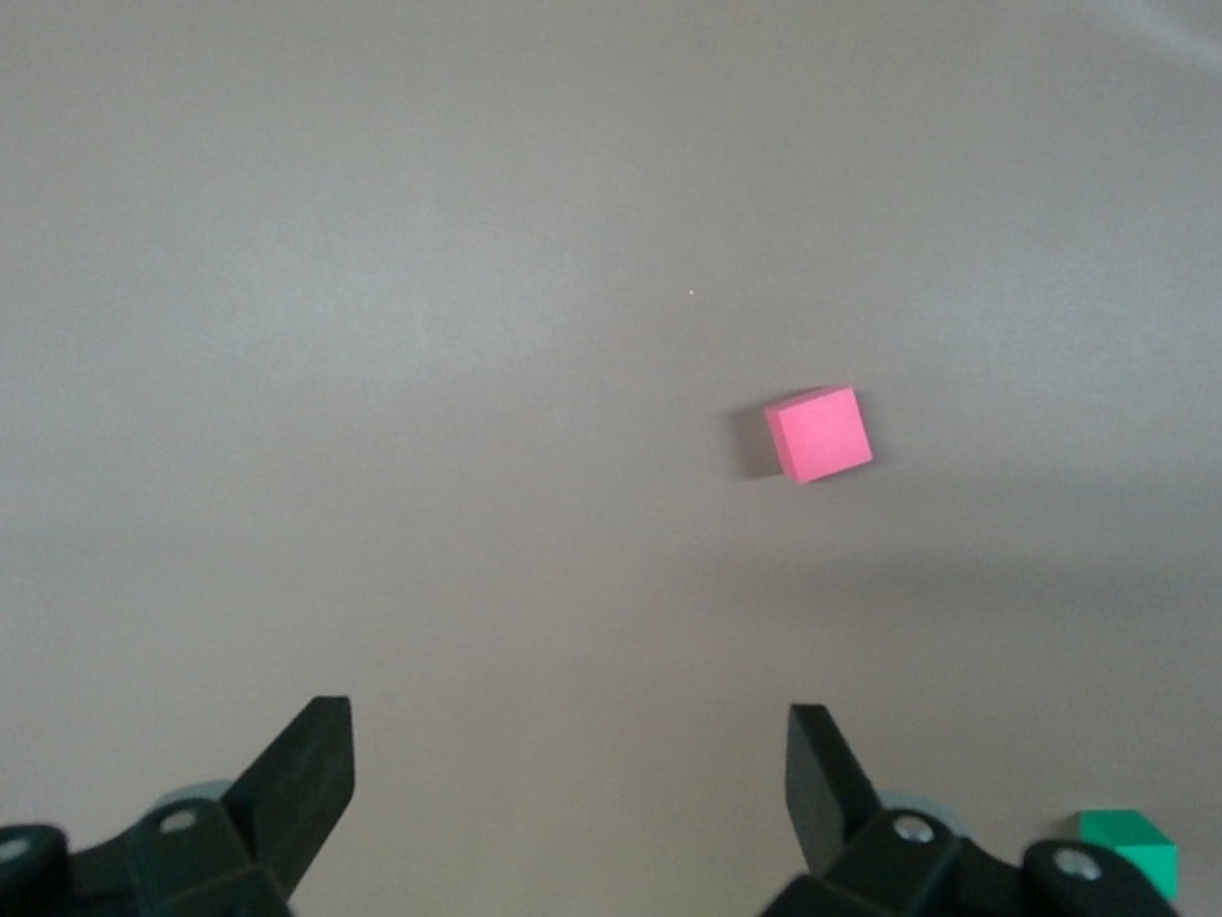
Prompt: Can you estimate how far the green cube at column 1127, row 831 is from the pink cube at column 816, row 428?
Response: 0.449 meters

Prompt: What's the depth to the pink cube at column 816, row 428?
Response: 0.568 meters

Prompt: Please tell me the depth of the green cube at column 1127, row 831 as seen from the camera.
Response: 0.629 meters

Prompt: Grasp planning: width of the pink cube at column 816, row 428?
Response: 0.068 meters

